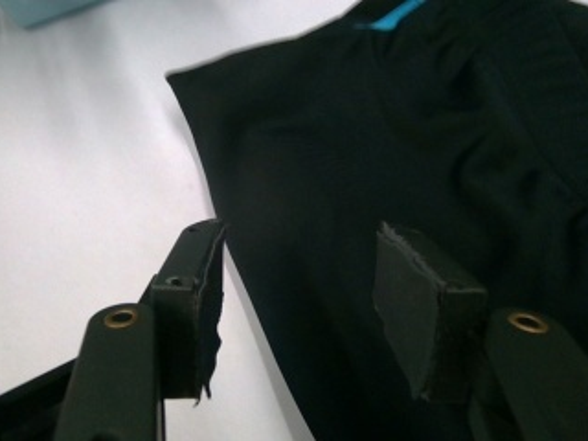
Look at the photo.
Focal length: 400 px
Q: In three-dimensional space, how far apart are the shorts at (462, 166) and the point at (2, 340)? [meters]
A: 0.186 meters
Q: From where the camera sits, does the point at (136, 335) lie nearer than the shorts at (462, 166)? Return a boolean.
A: true
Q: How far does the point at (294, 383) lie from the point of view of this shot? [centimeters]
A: 12.6 centimeters
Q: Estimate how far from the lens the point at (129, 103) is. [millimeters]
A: 202 millimeters
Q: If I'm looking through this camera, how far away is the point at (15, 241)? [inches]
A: 6.6 inches
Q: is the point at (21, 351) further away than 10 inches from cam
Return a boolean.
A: false
